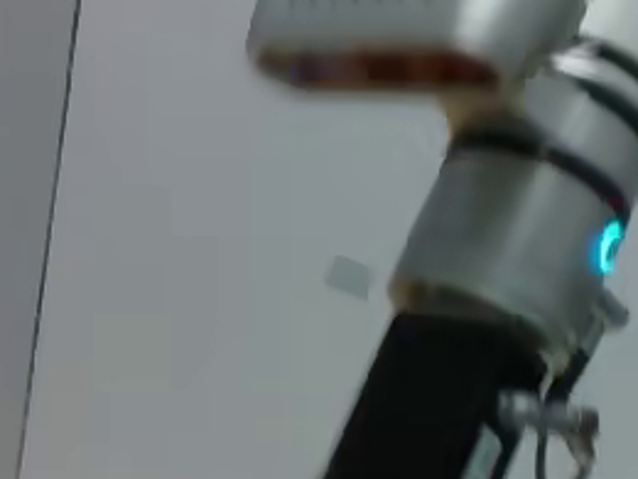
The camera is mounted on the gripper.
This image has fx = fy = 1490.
Tell me the distance between the camera and the spot at pixel (x=11, y=443).
(A) 1403 mm
(B) 950 mm
(C) 435 mm
(D) 643 mm
B

what is distance of the spot at pixel (x=614, y=340) to the camera
(A) 1643 mm
(B) 5746 mm
(C) 3073 mm
(D) 879 mm
D

What's the spatial distance between the spot at pixel (x=202, y=264) and the spot at pixel (x=320, y=219)?
(A) 81 mm
(B) 25 mm
(C) 45 mm
A

What depth does the camera see the spot at pixel (x=398, y=160) at?
(A) 1707 mm
(B) 6025 mm
(C) 908 mm
(D) 3206 mm
C

At what distance from the camera does the spot at pixel (x=320, y=219) appear?
(A) 547 mm
(B) 920 mm
B

